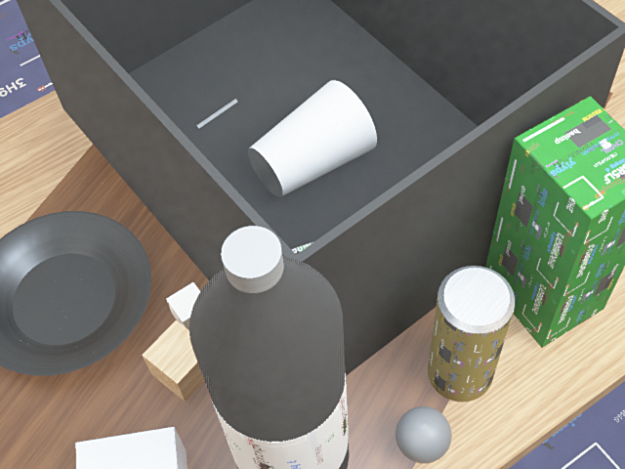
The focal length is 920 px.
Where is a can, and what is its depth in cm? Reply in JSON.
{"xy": [469, 332], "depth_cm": 63.0}
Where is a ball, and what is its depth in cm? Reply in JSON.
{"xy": [423, 435], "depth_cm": 68.4}
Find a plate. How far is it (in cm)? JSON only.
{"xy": [68, 291], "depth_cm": 80.6}
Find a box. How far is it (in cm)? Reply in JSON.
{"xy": [562, 220], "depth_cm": 62.6}
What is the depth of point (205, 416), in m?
0.74
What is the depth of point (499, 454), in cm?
71.6
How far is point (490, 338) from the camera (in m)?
0.64
